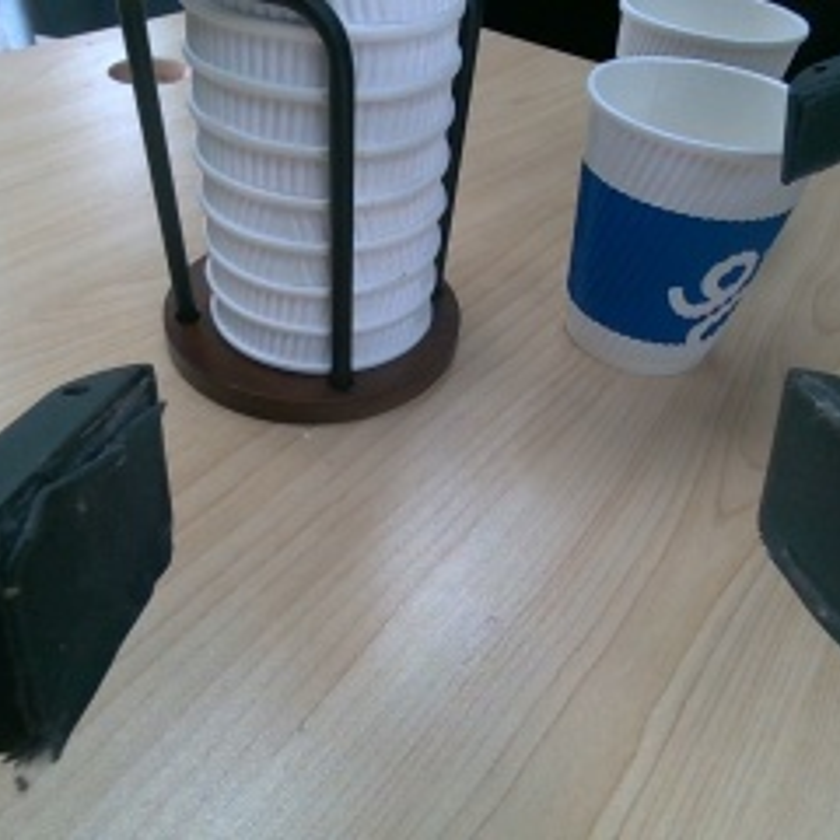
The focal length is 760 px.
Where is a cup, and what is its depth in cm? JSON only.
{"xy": [684, 204], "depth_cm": 23.3}
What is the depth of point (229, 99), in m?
0.197
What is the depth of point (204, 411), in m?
0.250
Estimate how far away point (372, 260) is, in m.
0.228
